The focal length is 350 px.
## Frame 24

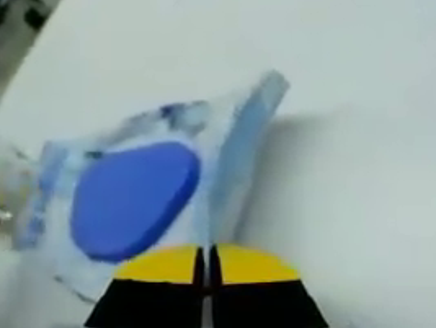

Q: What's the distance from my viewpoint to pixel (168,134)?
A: 21.0 centimetres
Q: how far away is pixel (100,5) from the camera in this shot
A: 46.4 centimetres
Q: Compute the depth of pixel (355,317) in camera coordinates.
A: 11.4 centimetres
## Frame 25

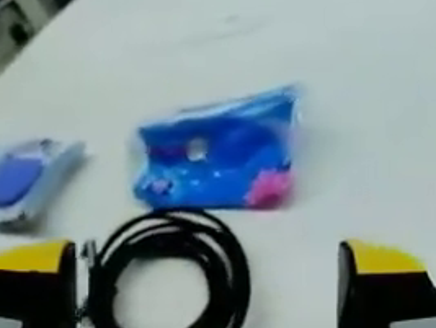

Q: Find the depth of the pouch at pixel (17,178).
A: 35.8 centimetres
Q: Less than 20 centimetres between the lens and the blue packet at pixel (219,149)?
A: no
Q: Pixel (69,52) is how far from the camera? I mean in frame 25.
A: 62.4 centimetres
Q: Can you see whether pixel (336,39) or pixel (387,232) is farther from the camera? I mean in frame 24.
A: pixel (336,39)
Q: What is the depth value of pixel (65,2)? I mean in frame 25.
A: 321.1 centimetres
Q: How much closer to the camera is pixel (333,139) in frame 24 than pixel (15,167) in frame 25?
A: 22.8 centimetres
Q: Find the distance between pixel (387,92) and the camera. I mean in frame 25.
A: 24.4 centimetres
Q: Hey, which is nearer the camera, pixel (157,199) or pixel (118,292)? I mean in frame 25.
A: pixel (118,292)
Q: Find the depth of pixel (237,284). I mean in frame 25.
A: 18.7 centimetres
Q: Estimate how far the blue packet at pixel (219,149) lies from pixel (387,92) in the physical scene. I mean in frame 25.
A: 14.0 centimetres
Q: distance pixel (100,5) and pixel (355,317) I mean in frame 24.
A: 51.3 centimetres
